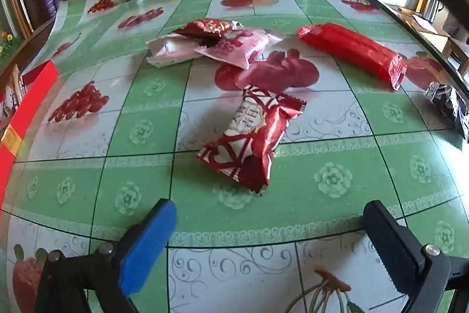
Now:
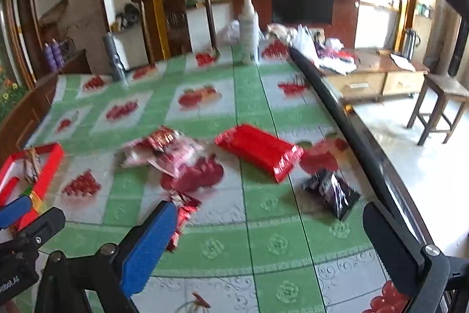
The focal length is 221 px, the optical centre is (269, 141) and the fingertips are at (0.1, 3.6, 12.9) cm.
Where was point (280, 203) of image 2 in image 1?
[405, 115]
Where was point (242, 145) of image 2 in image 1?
[338, 40]
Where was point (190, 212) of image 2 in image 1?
[290, 116]
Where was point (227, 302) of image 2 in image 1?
[375, 273]
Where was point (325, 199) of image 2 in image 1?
[452, 115]
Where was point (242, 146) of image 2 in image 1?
[339, 41]
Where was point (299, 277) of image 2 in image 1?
[452, 214]
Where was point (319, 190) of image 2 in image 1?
[444, 103]
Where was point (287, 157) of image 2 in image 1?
[395, 63]
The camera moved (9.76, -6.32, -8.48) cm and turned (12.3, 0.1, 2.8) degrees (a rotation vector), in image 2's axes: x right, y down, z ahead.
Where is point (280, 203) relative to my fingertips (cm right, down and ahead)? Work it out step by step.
In image 1: (405, 115)
Lens distortion: too large to triangulate
Estimated depth ≈ 24.1 cm
Right of the camera ≈ 1.3 cm
Down from the camera ≈ 7.0 cm
Offset = (right, down, depth) - fingertips = (1.3, 7.0, 24.1) - (0.1, 3.6, 12.9) = (1.2, 3.4, 11.2) cm
Is that point where the fingertips would close? no
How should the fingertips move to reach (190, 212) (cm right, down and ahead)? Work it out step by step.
In image 1: (290, 116)
Lens distortion: small
Without the rotation = (290, 116) rotated by (-12.3, -0.1, -2.8) degrees = (289, 163)
Disparity in x = 289 - 190 = 99 px
Pixels from centre = 289 - 269 = 20 px
Depth = (focal length × move right - pixels from centre × move ahead) / disparity = (221 × 9.76 - 20 × (-8.48)) / 99 = (2156.96 - (-169.6)) / 99 = 2326.56 / 99 = 23.5 cm
Right of the camera ≈ -9.1 cm
Down from the camera ≈ 8.2 cm
Offset = (right, down, depth) - fingertips = (-9.1, 8.2, 23.5) - (0.1, 3.6, 12.9) = (-9.2, 4.6, 10.6) cm
Is that point where the fingertips would close? no
